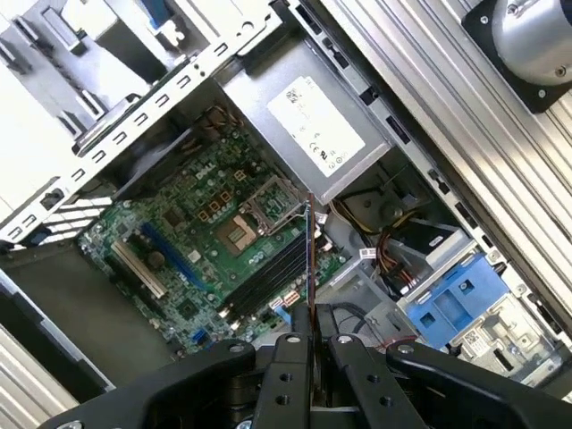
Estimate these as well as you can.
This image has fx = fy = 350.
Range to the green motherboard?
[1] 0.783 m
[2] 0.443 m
[2] 0.443 m

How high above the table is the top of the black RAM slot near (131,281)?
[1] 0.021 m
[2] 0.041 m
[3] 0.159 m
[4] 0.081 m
[1] 0.021 m

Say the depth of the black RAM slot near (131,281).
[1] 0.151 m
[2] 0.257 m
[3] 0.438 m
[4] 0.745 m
[3] 0.438 m

